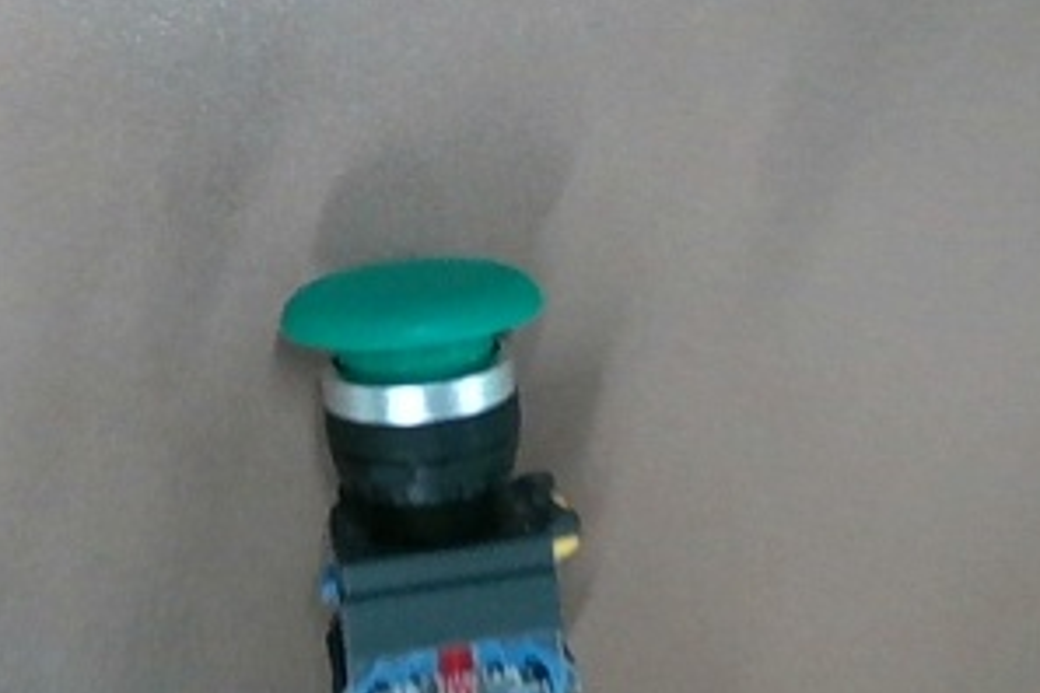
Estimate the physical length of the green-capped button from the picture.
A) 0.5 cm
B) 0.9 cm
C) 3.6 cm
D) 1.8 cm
C) 3.6 cm

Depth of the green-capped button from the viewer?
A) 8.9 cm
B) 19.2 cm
B) 19.2 cm

